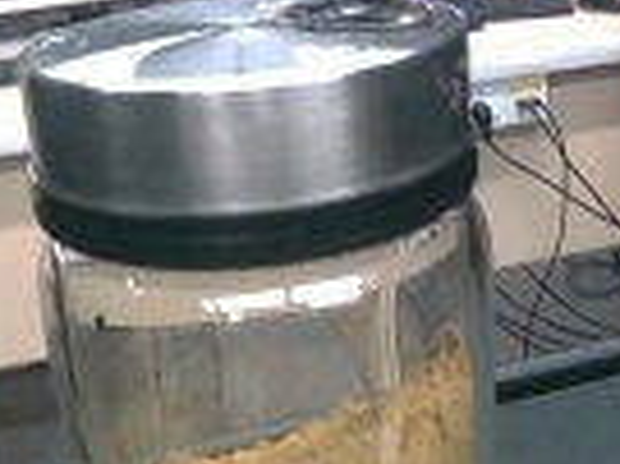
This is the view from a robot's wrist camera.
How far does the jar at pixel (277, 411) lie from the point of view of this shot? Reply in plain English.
Somewhere near 14.3 centimeters.

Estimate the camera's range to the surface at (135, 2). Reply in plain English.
Around 205.9 centimeters.

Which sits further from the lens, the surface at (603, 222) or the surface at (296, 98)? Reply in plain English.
It would be the surface at (603, 222).

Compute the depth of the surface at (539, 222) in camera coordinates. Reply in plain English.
Somewhere near 154.2 centimeters.

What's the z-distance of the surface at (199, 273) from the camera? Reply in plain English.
The surface at (199, 273) sits about 13.9 centimeters away.

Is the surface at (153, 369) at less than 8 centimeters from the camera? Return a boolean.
false

